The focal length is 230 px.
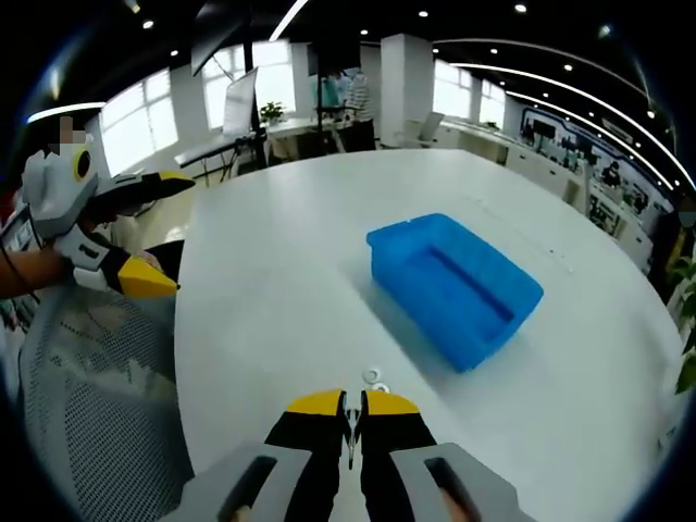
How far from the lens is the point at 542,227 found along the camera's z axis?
38.4 centimetres

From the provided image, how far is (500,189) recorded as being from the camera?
0.532m

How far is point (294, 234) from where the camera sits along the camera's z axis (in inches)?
13.35

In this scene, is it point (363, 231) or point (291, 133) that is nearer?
point (363, 231)

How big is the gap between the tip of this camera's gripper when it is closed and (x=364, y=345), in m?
0.079

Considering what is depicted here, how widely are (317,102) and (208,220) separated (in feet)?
5.195

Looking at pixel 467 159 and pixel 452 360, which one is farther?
pixel 467 159

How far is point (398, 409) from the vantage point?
80mm

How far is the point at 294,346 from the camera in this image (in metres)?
0.202

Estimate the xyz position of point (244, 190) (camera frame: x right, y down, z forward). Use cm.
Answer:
(-26.5, -21.7, 50.0)

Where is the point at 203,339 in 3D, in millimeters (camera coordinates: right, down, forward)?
(-155, 65, 202)

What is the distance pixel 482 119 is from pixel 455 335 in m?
6.438

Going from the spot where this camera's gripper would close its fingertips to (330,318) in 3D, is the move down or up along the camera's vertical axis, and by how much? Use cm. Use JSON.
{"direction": "up", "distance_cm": 2.2}

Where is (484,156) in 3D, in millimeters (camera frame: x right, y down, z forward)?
(2026, -1854, 2700)

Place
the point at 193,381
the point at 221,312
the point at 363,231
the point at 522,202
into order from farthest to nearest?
1. the point at 522,202
2. the point at 363,231
3. the point at 221,312
4. the point at 193,381

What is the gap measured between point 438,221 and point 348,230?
13.5 cm

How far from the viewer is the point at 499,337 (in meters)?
0.145

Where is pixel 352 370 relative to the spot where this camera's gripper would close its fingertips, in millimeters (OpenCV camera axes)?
(-2, 17, 60)

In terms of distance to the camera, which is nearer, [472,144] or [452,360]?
[452,360]

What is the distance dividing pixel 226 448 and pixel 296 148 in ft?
9.646

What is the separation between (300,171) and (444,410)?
2.058 ft

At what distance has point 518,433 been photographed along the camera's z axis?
126mm

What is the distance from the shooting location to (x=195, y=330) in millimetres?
210

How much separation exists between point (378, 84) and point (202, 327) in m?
5.059

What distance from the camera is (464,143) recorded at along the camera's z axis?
244.6cm

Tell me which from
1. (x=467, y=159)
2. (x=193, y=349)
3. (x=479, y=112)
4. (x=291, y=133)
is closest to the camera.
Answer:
(x=193, y=349)

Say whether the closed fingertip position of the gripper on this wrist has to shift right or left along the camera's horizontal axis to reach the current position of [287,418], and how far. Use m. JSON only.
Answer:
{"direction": "left", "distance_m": 0.027}
